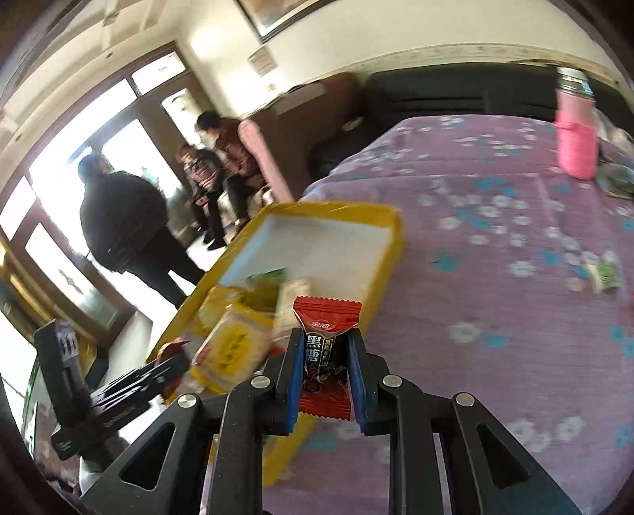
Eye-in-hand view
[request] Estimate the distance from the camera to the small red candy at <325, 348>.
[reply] Approximately 11.2 cm.
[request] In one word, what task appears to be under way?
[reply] Grasping
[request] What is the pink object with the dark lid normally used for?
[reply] Holding drinks
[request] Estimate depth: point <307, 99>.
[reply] Approximately 119.1 cm.
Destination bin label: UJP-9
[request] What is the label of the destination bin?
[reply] The destination bin is labelled UJP-9.
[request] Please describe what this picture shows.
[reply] A black gripper holds a small red wrapped packet in front of a yellow-rimmed tray of packaged items on a purple floral cloth, with several people near glass doors in the background.
